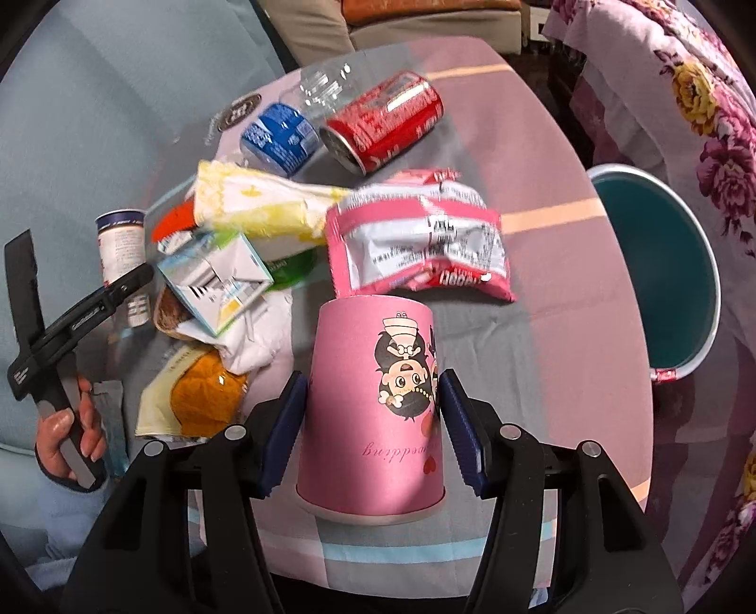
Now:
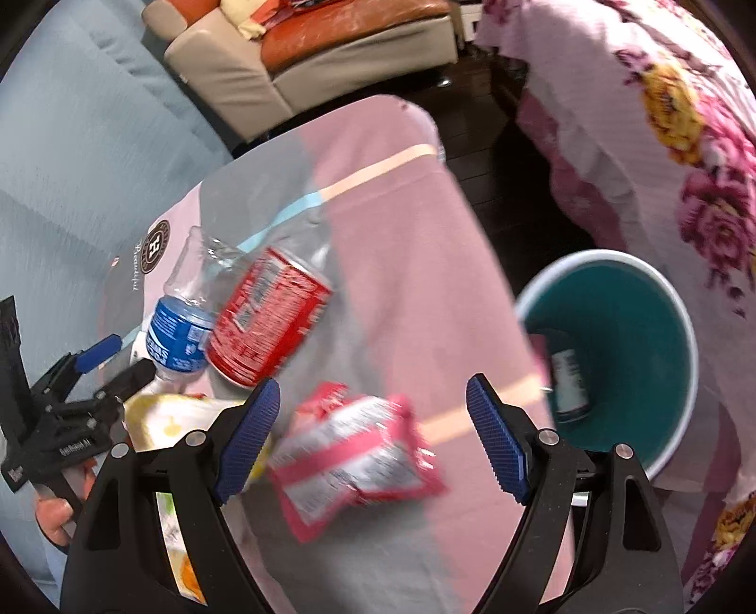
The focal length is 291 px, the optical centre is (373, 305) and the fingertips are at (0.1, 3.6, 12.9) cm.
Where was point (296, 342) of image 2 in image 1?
[410, 138]
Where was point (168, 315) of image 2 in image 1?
[281, 109]
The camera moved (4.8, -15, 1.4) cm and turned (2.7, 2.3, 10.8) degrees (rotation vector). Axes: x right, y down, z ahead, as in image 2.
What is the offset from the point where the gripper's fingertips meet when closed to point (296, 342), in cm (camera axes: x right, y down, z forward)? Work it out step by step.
Same point in image 1: (410, 138)
Lens distortion: too large to triangulate
Depth ≈ 19.3 cm
Right of the camera ≈ -5.3 cm
Down from the camera ≈ 2.5 cm
Offset = (right, down, depth) - fingertips = (-5.3, 2.5, 19.3) - (0.1, 3.6, 12.9) = (-5.4, -1.1, 6.4) cm
If I closed now, would that point be between the fingertips? no
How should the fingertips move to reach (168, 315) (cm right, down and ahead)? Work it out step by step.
Same point in image 1: (281, 109)
Lens distortion: too large to triangulate
Depth ≈ 18.9 cm
Right of the camera ≈ -16.3 cm
Down from the camera ≈ 0.9 cm
Offset = (right, down, depth) - fingertips = (-16.3, 0.9, 18.9) - (0.1, 3.6, 12.9) = (-16.4, -2.7, 6.0) cm
If I closed now, would that point be between the fingertips? no
